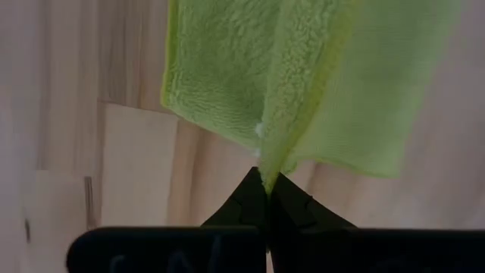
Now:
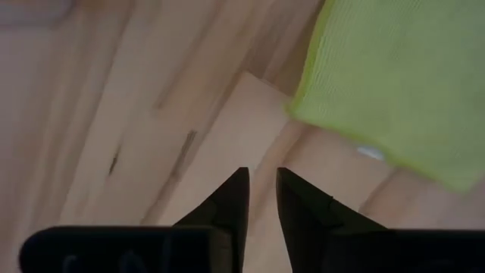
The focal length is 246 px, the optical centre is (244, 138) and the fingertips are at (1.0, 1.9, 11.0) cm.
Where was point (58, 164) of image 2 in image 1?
out of view
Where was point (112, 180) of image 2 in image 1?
[34, 246]
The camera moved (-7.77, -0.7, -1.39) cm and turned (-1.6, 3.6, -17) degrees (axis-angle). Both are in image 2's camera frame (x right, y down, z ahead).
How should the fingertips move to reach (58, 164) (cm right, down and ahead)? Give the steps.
Match in image 1: out of view, so can't triangulate
Depth: about 16.9 cm
Right of the camera = (x - centre x) * depth / focal length = (58 - 244) * 16.9 / 246 = -12.8 cm
Down from the camera = (y - centre y) * depth / focal length = (164 - 138) * 16.9 / 246 = 1.8 cm
From the fingertips = (right, down, depth) - fingertips = (-12.8, 1.8, 16.9) - (1.0, 1.9, 11.0) = (-13.8, -0.1, 5.9) cm
Is that point where the fingertips would close? no
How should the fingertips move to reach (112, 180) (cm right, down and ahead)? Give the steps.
Match in image 1: (34, 246)
Lens distortion: small
Without the rotation = (34, 246) rotated by (1.6, -3.6, 17) degrees = (-15, 173)
Disparity in x = -15 - 112 = -127 px
Pixels from centre = -15 - 244 = -259 px
Depth = (focal length * move right - pixels from centre * move ahead) / disparity = (246 * (-7.77) - (-259) * (-1.39)) / (-127) = (-1911.42 - 360.01) / (-127) = -2271.43 / (-127) = 17.9 cm
Right of the camera = (x - centre x) * depth / focal length = (112 - 244) * 17.9 / 246 = -9.6 cm
Down from the camera = (y - centre y) * depth / focal length = (180 - 138) * 17.9 / 246 = 3.1 cm
From the fingertips = (right, down, depth) - fingertips = (-9.6, 3.1, 17.9) - (1.0, 1.9, 11.0) = (-10.6, 1.2, 6.9) cm
Is that point where the fingertips would close? no
